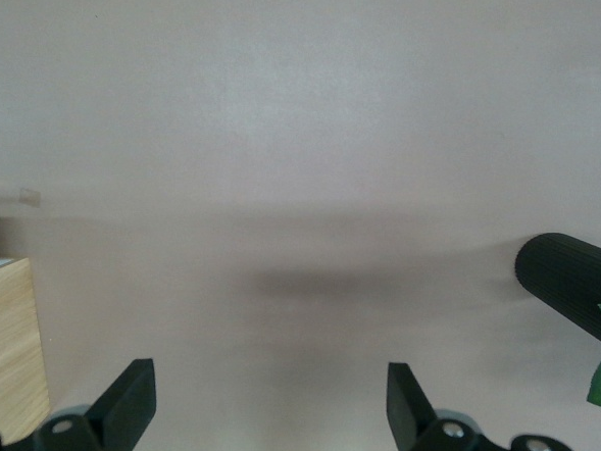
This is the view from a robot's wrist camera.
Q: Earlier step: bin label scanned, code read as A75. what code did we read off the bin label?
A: The bin label code was A75.
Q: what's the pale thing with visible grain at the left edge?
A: It looks like a piece of light-coloured wood, maybe a block or the corner of a box.
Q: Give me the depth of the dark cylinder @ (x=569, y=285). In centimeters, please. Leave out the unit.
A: 44.1
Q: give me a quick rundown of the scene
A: The view is mostly a plain, pale, slightly shiny surface with soft shadows across it. Two dark gripper fingers show at the bottom, with a light wooden piece at the left edge. A black rounded cylinder comes in from the right, with a bit of something green below it.
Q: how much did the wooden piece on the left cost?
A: Can't tell from a photo.
